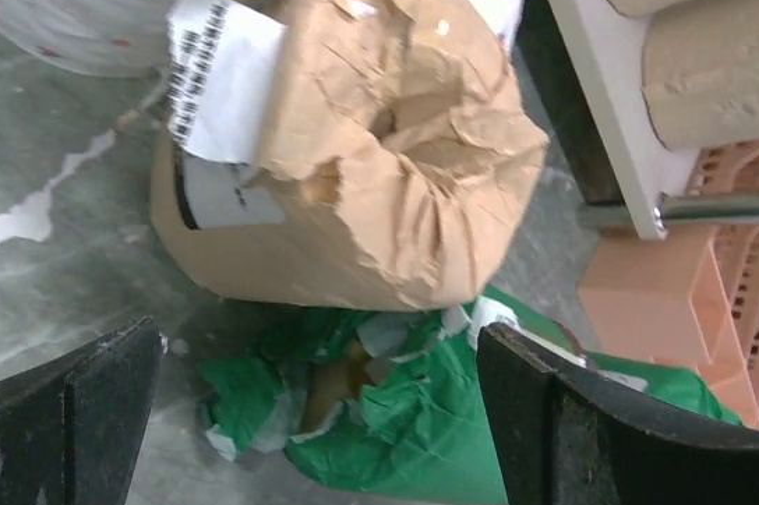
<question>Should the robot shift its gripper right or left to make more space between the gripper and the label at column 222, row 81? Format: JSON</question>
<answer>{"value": "right"}</answer>
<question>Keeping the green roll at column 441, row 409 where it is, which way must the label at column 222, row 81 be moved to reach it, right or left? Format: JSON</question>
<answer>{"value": "right"}</answer>
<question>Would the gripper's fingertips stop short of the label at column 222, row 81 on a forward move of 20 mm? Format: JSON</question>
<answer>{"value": true}</answer>
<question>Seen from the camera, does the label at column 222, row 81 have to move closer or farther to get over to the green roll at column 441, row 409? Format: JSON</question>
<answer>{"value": "farther"}</answer>
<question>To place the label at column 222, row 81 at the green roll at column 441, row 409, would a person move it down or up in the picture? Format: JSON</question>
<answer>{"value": "down"}</answer>
